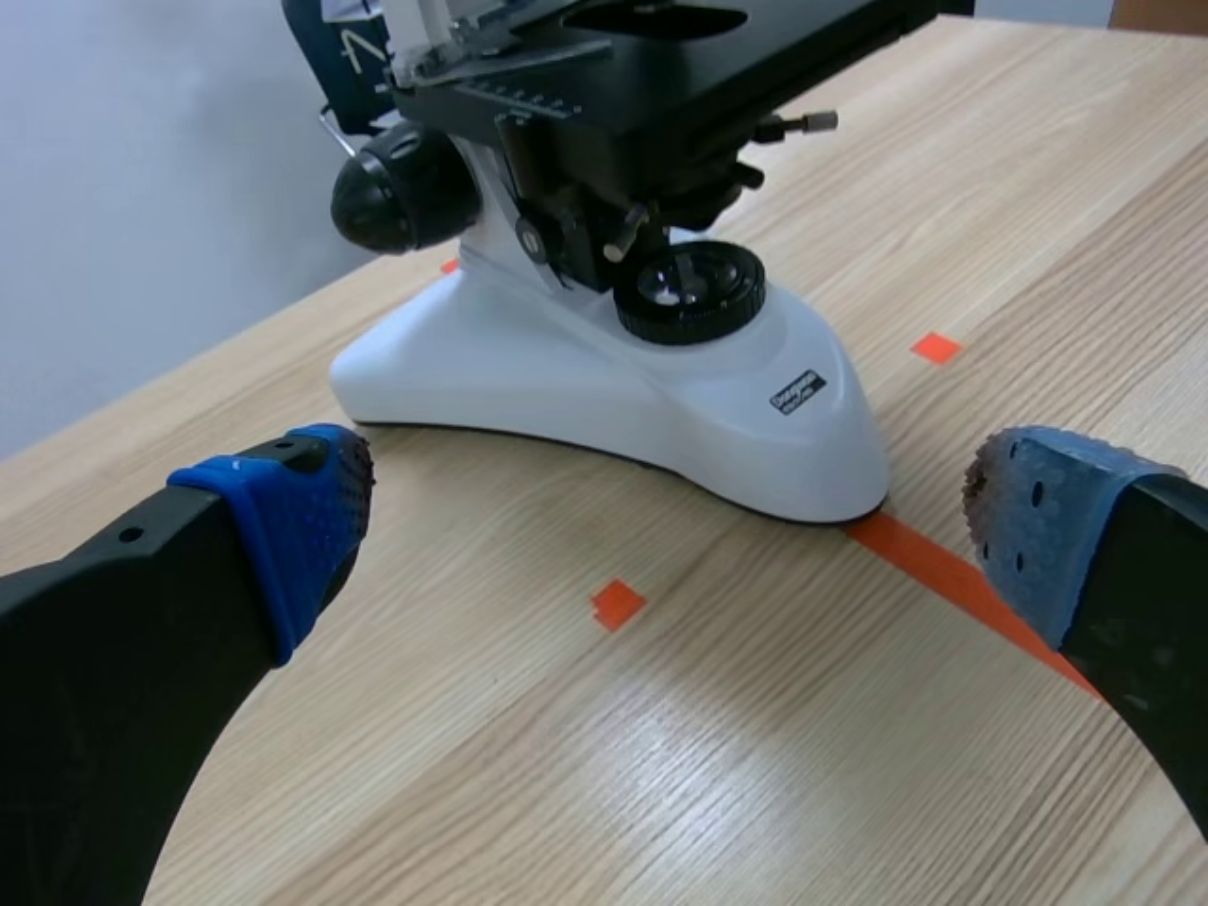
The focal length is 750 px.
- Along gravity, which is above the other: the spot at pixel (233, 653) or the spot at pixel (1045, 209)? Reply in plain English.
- Of the spot at pixel (233, 653) and the spot at pixel (1045, 209), the spot at pixel (233, 653) is higher.
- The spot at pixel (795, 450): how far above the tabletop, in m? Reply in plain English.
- The spot at pixel (795, 450) is 0.046 m above the tabletop.
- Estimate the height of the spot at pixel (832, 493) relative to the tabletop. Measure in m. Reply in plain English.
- The spot at pixel (832, 493) is 0.026 m above the tabletop.
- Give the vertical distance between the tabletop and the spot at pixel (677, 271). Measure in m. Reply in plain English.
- Measured up from the tabletop, the spot at pixel (677, 271) is at 0.086 m.
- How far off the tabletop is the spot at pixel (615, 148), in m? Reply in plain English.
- Relative to the tabletop, the height of the spot at pixel (615, 148) is 0.177 m.
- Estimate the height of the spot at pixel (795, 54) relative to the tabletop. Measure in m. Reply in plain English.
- Relative to the tabletop, the height of the spot at pixel (795, 54) is 0.181 m.
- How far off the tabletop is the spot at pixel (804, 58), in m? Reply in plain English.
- Measured up from the tabletop, the spot at pixel (804, 58) is at 0.178 m.
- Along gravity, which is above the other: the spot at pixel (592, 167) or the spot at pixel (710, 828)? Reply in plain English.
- The one that's higher is the spot at pixel (592, 167).
